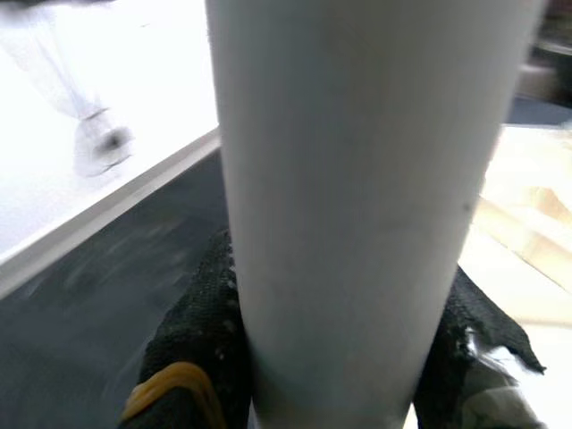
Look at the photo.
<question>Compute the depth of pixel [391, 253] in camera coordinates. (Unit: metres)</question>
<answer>About 0.054 m from the camera.</answer>
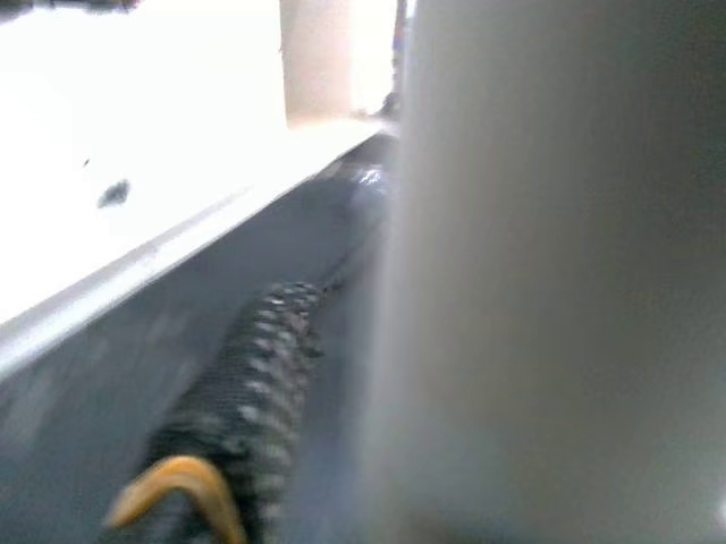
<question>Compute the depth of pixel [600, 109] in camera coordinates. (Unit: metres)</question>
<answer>About 0.085 m from the camera.</answer>
